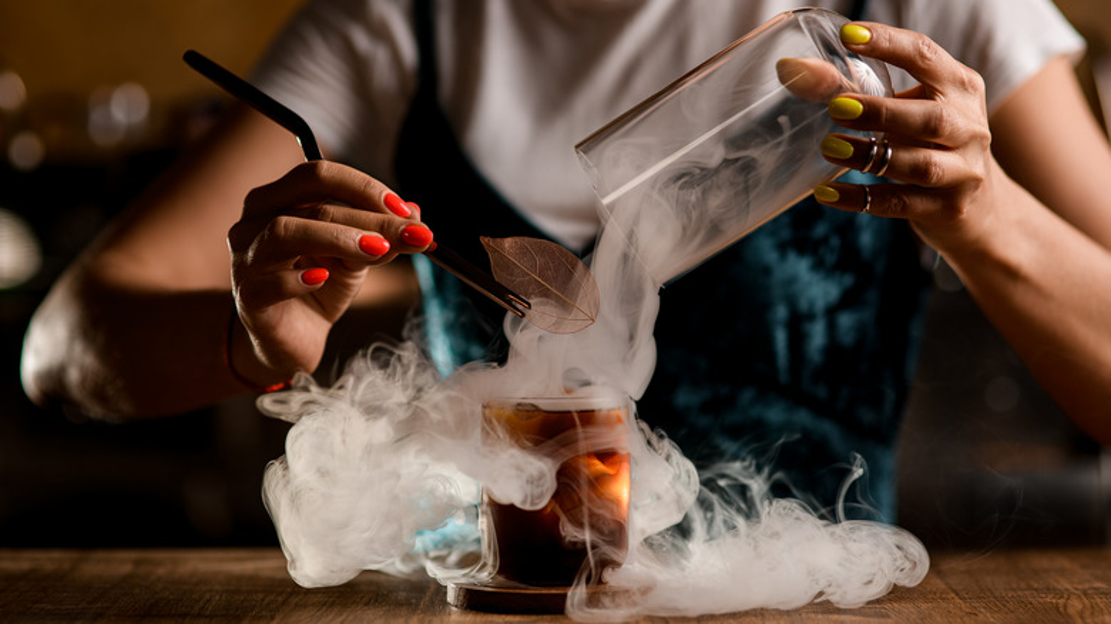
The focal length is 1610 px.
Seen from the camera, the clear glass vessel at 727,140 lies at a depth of 34 inches.
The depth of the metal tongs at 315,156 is 37 inches.
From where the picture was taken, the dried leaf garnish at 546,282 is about 35 inches away.
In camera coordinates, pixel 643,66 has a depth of 46 inches.
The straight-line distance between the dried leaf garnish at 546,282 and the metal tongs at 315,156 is 6 inches.
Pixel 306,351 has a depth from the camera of 40 inches.
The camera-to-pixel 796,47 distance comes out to 34 inches.
